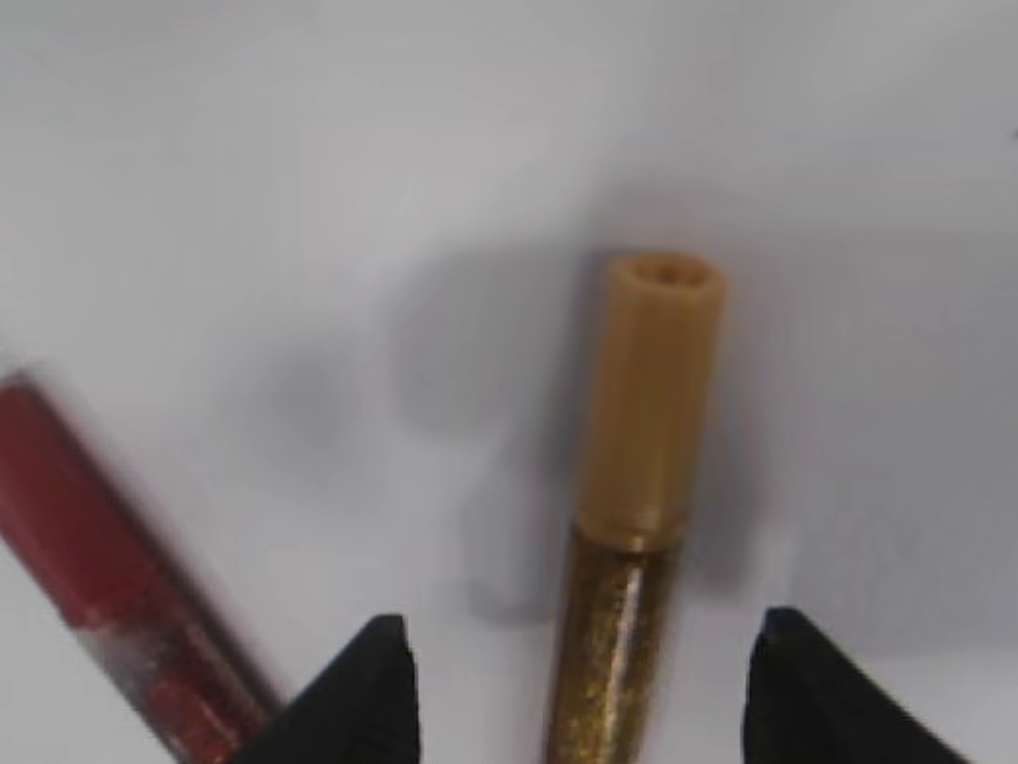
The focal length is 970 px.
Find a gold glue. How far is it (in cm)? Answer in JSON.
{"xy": [630, 595], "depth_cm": 11.7}
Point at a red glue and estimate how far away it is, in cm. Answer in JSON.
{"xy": [107, 573], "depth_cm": 13.2}
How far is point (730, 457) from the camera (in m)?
0.120
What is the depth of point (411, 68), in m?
0.105
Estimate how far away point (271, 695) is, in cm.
15.1
